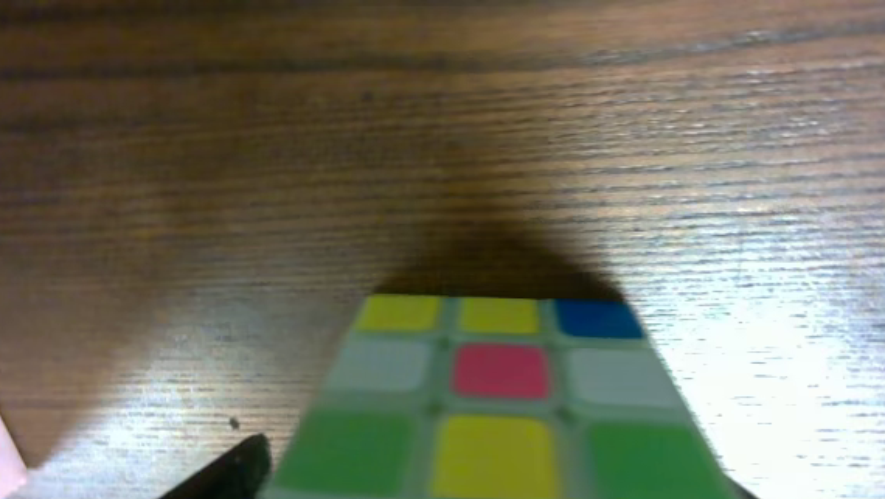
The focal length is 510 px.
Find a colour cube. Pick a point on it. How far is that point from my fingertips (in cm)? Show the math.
Where the fingertips would meet: pixel (443, 463), depth ~ 9.5 cm
Colour cube: pixel (499, 442), depth ~ 7.1 cm
Forward = object depth - fingertip depth = 7.1 - 9.5 = -2.4 cm
Right of the fingertips ~ 0.8 cm
Down from the fingertips ~ -1.2 cm
Total distance = sqrt(forward**2 + right**2 + down**2) = sqrt((-2.4)**2 + 0.8**2 + (-1.2)**2) = 2.8 cm
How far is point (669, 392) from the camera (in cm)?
8.1
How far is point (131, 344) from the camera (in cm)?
12.0
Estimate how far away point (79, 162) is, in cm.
10.4
